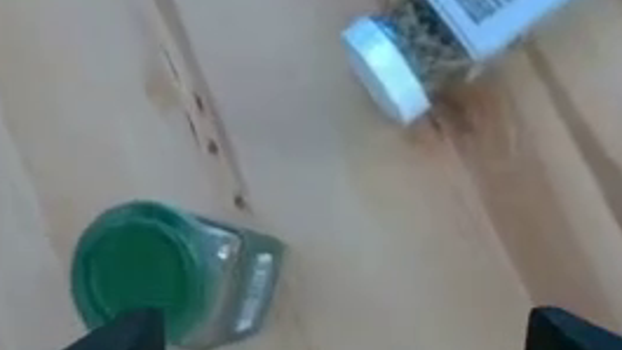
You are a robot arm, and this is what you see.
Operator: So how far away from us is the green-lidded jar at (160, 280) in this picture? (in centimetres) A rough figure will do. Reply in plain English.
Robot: The range from the camera to the green-lidded jar at (160, 280) is 22 centimeters.
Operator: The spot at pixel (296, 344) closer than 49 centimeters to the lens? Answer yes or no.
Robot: yes
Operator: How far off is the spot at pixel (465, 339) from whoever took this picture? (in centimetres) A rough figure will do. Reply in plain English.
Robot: In camera coordinates, the spot at pixel (465, 339) has a depth of 31 centimeters.
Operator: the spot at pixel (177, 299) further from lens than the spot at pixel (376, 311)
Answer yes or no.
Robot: no
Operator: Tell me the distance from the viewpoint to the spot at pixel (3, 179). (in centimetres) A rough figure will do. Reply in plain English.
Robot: Measured from the camera, the spot at pixel (3, 179) is 35 centimeters away.
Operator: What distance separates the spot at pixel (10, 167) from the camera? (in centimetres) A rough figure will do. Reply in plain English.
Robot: In this image, the depth of the spot at pixel (10, 167) is roughly 35 centimeters.
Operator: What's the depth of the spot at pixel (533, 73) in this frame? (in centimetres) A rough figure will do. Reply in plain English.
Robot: As far as I can tell, the spot at pixel (533, 73) is 32 centimeters from the camera.
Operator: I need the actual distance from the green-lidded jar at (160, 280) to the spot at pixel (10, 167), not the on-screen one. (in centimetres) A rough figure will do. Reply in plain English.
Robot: The distance from the green-lidded jar at (160, 280) to the spot at pixel (10, 167) is 16 centimeters.
